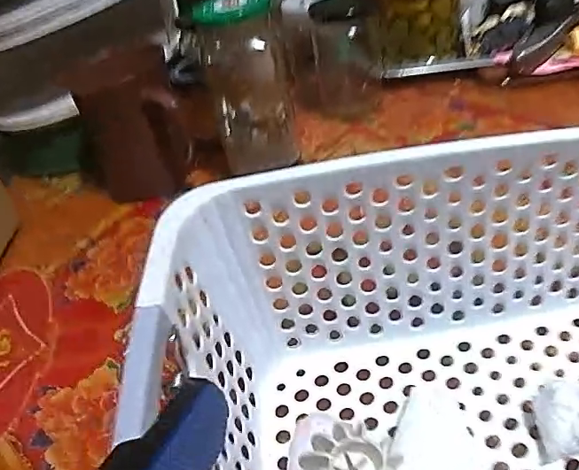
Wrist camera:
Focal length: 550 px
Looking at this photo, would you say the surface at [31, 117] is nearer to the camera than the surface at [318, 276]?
no
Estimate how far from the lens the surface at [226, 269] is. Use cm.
25.2 cm
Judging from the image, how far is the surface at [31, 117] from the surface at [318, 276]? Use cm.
37.6 cm
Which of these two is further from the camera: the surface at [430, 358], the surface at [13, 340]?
the surface at [13, 340]
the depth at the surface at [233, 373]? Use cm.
25.8 cm
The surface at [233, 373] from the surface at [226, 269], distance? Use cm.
5.1 cm
